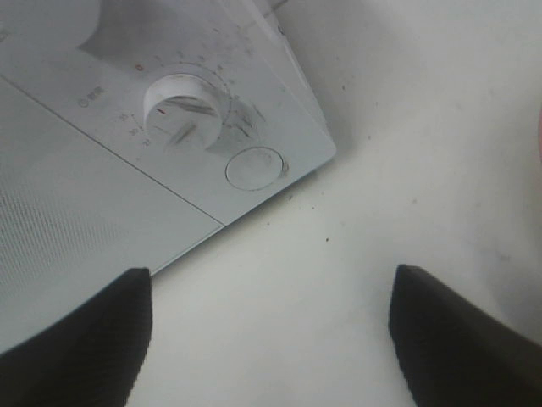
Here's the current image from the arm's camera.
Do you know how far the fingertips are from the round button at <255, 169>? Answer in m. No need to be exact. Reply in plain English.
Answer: 0.14 m, roughly.
